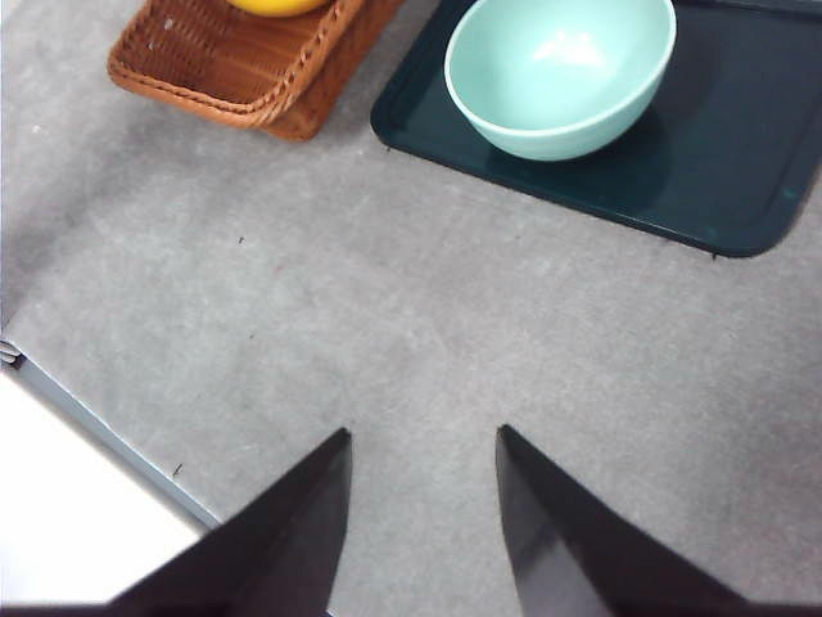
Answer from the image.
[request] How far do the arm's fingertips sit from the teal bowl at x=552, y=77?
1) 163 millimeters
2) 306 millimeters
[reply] 2) 306 millimeters
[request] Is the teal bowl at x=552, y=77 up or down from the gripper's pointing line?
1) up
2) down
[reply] 1) up
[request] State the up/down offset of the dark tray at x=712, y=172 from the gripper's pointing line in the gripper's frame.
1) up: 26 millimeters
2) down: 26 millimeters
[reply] 1) up: 26 millimeters
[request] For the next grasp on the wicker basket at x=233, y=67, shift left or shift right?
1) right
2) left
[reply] 2) left
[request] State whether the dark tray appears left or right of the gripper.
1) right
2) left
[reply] 1) right
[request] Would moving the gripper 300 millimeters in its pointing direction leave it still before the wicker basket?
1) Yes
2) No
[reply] 1) Yes
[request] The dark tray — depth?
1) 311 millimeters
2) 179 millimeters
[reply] 1) 311 millimeters
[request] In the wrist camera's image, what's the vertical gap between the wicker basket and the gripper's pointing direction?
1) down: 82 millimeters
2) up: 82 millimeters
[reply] 2) up: 82 millimeters
